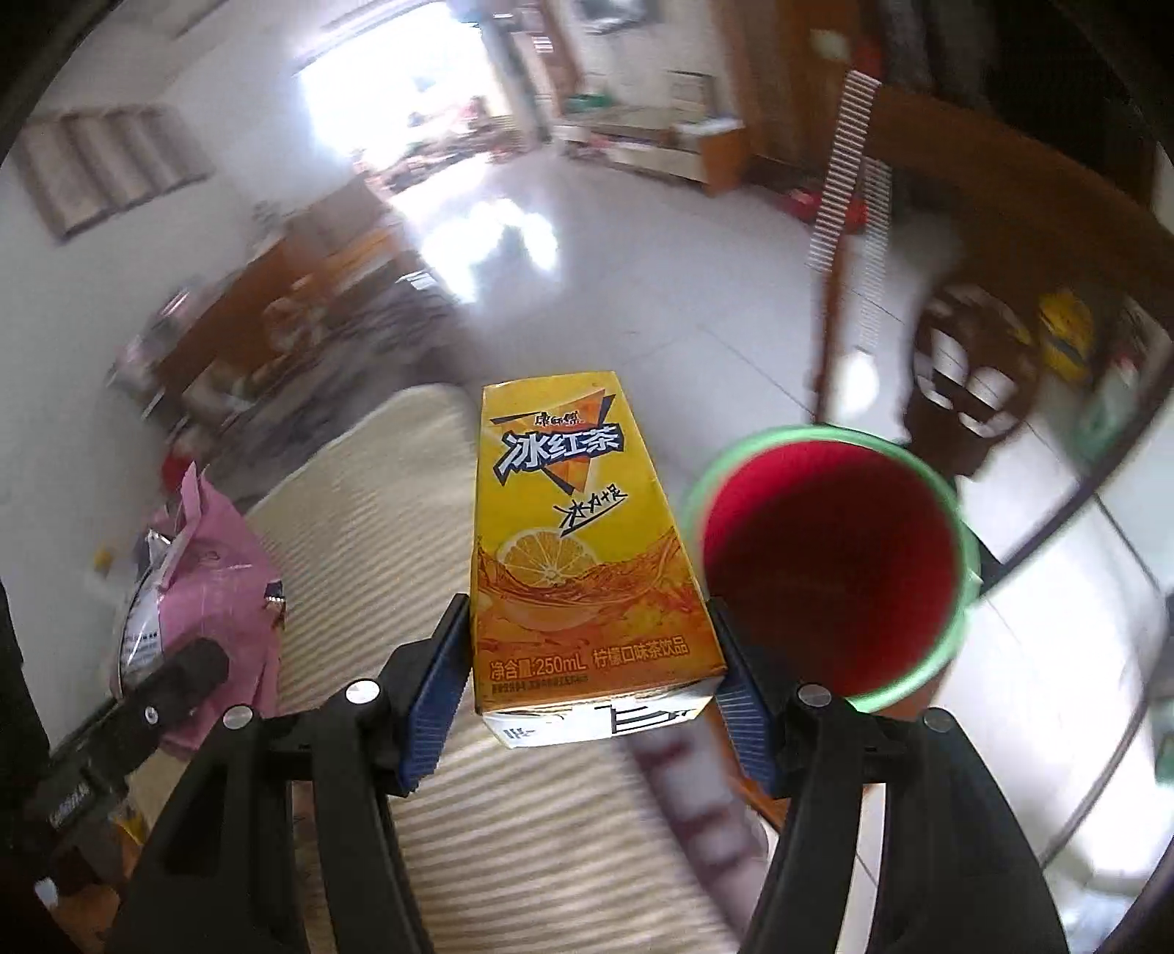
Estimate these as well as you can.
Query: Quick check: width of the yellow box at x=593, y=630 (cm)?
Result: 5.4 cm
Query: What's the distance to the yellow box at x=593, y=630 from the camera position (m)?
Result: 0.097 m
